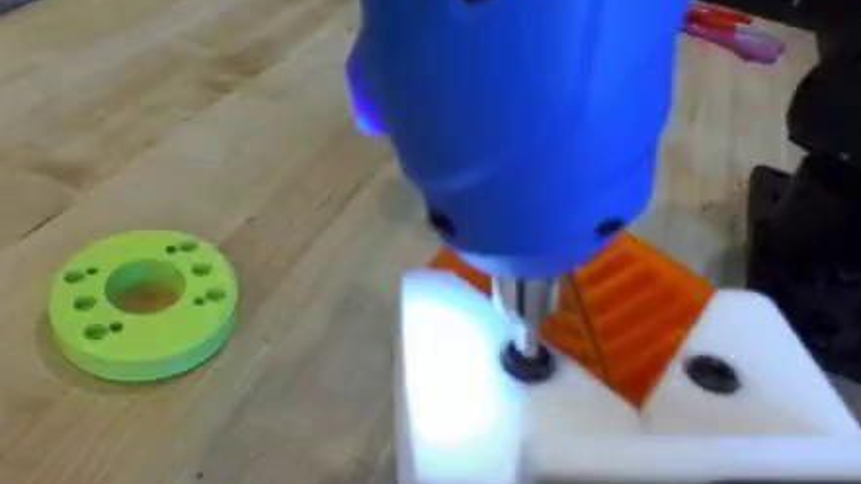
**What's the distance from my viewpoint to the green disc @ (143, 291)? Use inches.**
About 14.4 inches.

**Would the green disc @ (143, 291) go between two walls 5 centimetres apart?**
No.

